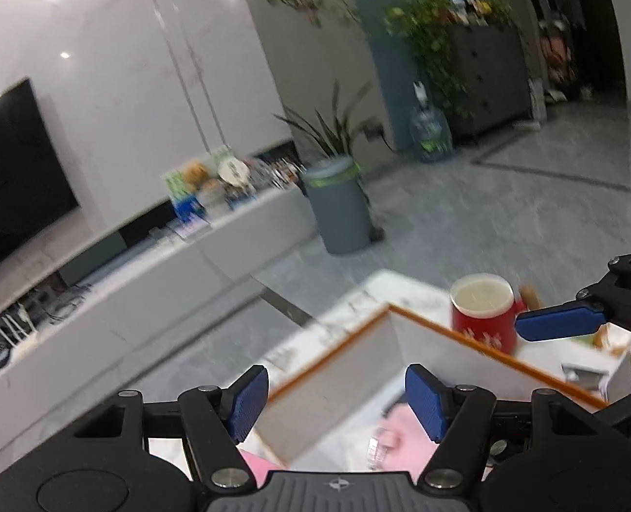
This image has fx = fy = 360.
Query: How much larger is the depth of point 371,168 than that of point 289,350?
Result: Around 180 cm
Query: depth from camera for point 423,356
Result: Around 42 cm
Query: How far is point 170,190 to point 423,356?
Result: Around 161 cm
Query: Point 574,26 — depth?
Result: Around 326 cm
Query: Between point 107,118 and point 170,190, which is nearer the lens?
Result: Point 107,118
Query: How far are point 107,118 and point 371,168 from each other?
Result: Around 166 cm
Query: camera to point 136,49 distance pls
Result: Around 141 cm
